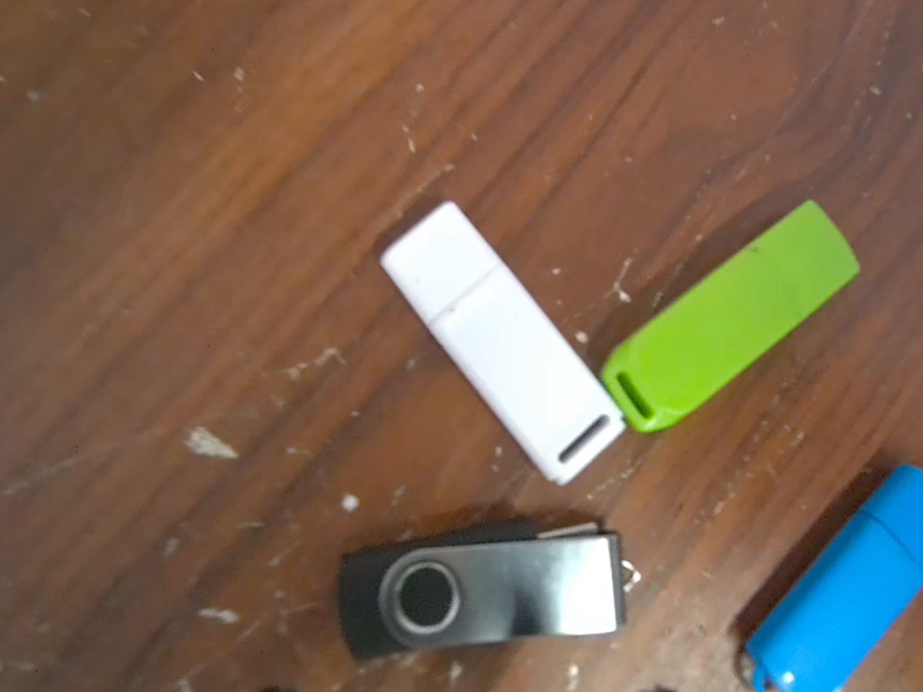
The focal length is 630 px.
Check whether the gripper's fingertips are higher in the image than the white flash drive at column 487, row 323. no
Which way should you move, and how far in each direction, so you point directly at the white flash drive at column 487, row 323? right 0.3 centimetres and up 3.4 centimetres
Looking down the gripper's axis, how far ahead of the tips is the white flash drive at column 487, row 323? 4.8 centimetres
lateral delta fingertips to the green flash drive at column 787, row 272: right 6.5 centimetres
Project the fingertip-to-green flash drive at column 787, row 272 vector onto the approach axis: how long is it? 5.9 centimetres
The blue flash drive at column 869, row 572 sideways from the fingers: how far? right 8.0 centimetres
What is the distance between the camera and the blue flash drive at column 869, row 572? 12.6 centimetres
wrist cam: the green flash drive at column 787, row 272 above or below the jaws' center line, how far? up 3.9 centimetres
